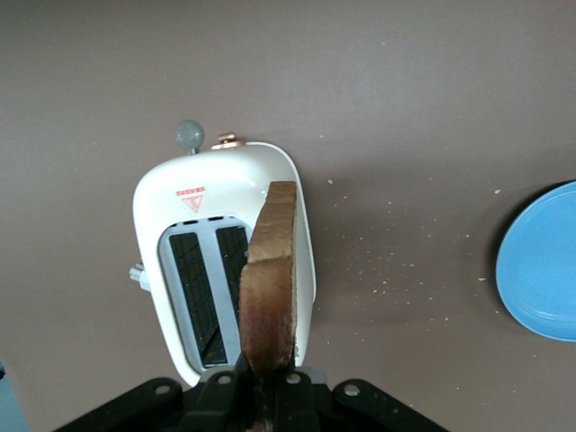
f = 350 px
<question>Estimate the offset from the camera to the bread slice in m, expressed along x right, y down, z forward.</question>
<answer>[-0.008, 0.020, 0.130]</answer>
